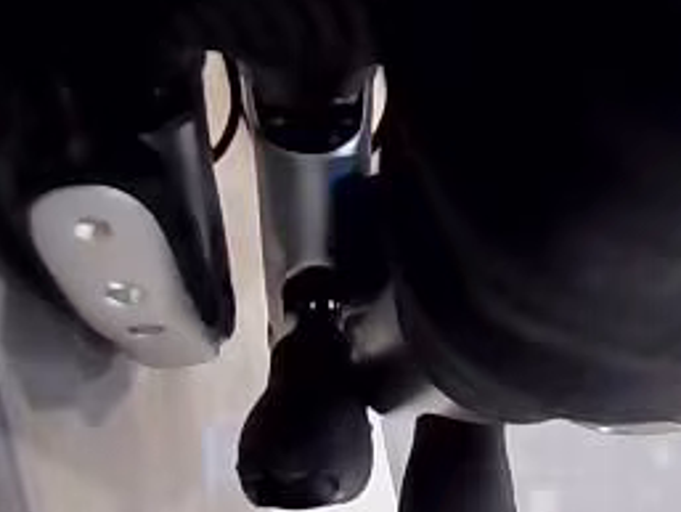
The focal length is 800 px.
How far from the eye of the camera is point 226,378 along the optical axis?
0.17 m

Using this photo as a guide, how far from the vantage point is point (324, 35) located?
8.5cm

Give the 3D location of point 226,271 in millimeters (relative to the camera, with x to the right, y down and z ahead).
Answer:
(-17, 3, 124)

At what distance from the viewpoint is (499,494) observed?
0.12 metres

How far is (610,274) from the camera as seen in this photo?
2.53 inches

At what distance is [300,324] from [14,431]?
1.64 inches

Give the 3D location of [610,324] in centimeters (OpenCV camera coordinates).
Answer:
(2.3, 0.6, 6.7)

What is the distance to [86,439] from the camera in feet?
0.35

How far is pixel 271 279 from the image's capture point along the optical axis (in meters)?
0.13

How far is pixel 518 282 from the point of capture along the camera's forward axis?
0.219ft

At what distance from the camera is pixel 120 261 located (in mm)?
108

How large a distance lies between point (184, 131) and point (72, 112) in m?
0.01

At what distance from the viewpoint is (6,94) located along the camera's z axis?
95 mm

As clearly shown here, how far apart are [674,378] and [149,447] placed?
0.08m

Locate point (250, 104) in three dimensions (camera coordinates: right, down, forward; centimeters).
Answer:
(-1.1, -1.8, 10.7)

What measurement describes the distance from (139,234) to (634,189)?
0.07 metres

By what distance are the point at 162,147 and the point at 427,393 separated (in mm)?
44
